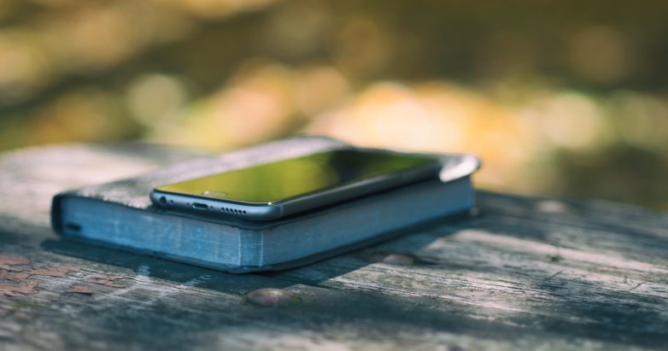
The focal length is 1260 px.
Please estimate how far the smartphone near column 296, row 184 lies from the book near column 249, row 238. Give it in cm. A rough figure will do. about 5cm
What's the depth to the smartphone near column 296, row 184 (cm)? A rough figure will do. about 57cm
